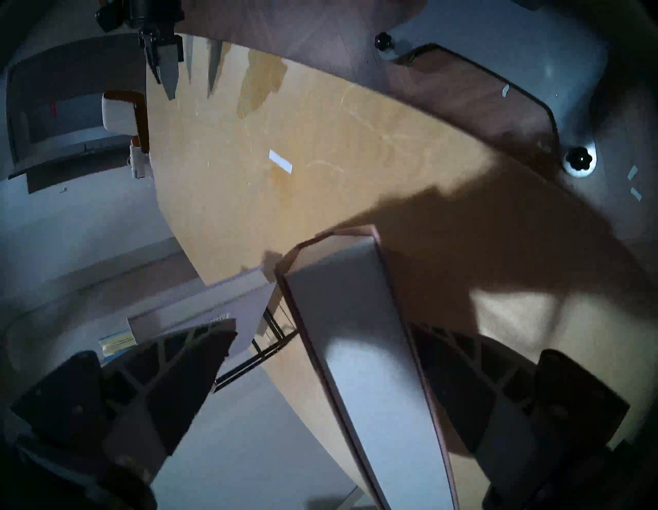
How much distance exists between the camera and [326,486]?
1121mm

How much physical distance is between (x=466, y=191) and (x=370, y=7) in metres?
1.100

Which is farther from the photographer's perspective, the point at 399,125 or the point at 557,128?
the point at 557,128

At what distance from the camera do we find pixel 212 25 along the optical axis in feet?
5.031

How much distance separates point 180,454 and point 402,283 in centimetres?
152.8

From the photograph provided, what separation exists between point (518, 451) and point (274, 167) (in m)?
0.313

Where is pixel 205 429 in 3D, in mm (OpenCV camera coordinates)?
(-625, 940, 1189)

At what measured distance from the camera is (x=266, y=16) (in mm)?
1163

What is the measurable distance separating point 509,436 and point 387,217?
176 millimetres

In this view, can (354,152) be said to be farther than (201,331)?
Yes

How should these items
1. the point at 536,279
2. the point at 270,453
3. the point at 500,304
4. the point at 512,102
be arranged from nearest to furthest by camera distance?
the point at 536,279, the point at 500,304, the point at 512,102, the point at 270,453

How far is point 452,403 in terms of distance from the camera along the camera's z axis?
0.078 m

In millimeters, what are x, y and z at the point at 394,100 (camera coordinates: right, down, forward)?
(52, -110, 170)

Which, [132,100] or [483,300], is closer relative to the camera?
[483,300]

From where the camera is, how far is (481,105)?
67.9 cm

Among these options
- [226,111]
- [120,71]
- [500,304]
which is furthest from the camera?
[120,71]

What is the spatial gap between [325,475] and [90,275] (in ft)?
6.599

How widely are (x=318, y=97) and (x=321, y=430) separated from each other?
0.557 metres

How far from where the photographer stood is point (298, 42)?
1085mm

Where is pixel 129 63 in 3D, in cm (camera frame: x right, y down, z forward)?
(-254.0, -249.6, 257.8)

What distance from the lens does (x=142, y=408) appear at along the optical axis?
0.057 meters

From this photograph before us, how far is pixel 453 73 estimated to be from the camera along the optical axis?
701 mm

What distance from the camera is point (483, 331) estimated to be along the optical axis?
0.589ft
